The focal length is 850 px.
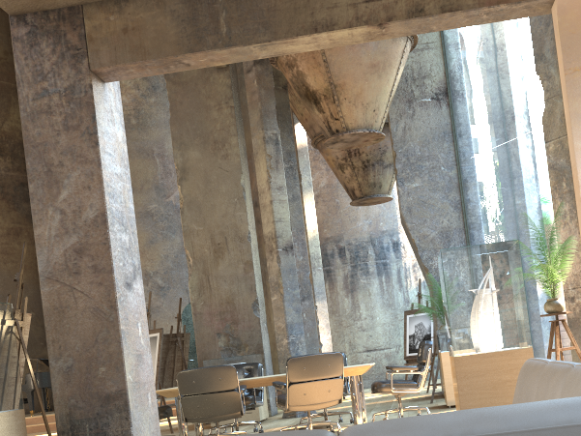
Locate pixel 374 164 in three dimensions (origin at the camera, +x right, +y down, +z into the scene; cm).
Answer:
(154, -95, 1571)

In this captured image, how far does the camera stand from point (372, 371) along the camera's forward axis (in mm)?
19552

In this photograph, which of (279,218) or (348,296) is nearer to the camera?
(279,218)

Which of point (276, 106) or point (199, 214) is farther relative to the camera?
point (276, 106)

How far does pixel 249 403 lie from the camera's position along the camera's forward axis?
10.1 m

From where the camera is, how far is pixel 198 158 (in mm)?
14126

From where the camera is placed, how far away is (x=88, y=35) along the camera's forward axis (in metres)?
7.10

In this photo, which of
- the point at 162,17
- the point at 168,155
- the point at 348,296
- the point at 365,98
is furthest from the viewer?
the point at 168,155

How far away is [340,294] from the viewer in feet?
65.4

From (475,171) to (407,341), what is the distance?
1107 cm

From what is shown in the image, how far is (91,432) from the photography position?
6629mm

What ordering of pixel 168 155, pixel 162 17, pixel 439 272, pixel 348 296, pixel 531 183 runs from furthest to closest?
pixel 531 183 > pixel 168 155 > pixel 348 296 > pixel 439 272 > pixel 162 17

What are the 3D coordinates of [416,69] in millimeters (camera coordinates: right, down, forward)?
(1923, -2240, 13310)

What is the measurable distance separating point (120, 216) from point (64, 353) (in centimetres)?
123

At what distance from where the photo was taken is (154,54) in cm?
700

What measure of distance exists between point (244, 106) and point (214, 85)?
7.91 meters

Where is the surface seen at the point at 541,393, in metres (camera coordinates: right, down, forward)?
(0.86, 0.60, 2.81)

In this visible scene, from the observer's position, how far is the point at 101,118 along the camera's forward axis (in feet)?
23.5

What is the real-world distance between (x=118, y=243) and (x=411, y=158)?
6986mm

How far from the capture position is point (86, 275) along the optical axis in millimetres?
6824

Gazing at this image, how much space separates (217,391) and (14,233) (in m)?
15.3

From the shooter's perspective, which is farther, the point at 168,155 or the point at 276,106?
the point at 168,155

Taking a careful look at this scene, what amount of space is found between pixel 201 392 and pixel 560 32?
482 cm
